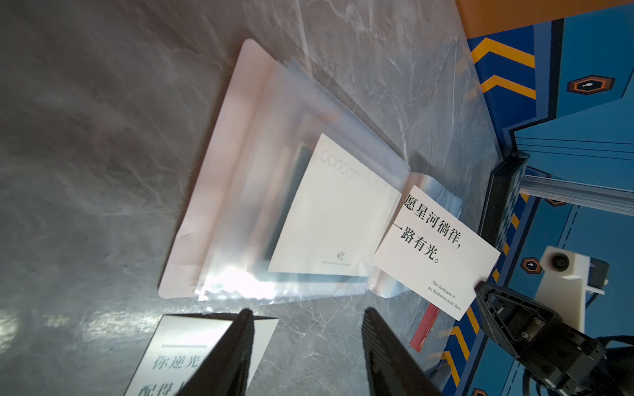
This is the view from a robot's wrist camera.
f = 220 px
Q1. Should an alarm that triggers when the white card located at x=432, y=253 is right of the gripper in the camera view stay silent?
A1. no

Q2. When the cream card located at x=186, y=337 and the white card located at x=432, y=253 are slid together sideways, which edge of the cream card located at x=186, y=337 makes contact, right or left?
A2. right

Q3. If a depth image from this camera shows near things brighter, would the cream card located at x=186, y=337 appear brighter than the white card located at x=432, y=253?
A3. yes

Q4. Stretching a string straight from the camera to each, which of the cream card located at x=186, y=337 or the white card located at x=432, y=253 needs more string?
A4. the white card

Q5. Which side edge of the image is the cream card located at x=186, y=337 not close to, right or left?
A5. right

